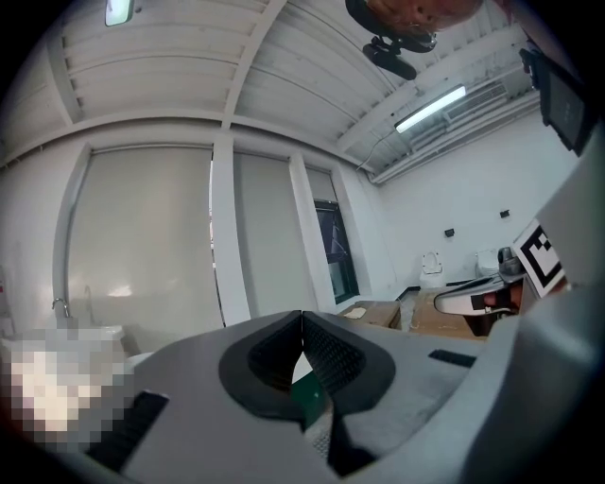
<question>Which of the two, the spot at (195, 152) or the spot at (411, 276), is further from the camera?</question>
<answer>spot at (411, 276)</answer>
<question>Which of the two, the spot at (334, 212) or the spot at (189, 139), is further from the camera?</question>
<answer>spot at (334, 212)</answer>
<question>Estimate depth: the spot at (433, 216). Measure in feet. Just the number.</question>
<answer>7.1</answer>
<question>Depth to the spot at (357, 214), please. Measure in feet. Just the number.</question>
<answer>7.0</answer>
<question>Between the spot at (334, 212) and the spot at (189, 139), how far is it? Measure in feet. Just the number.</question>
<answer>7.2</answer>
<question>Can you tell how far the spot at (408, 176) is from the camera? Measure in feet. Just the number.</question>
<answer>8.0</answer>
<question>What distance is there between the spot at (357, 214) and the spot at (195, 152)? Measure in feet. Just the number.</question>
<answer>7.6</answer>
